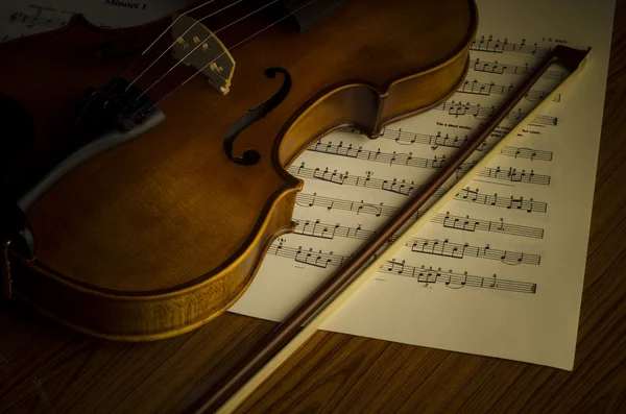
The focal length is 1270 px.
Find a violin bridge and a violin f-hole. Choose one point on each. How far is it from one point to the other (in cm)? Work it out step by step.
Violin bridge: pixel (202, 51), depth ≈ 57.3 cm
Violin f-hole: pixel (255, 117), depth ≈ 57.7 cm
Offset in the image plane ≈ 3.7 cm
Depth offset = 57.7 - 57.3 = 0.4 cm
Distance = √(offset in the image plane² + depth offset²) = √(3.7² + 0.4²) = 3.7 cm
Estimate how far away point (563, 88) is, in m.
0.655
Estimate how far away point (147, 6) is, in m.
0.676
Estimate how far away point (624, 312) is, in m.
0.596
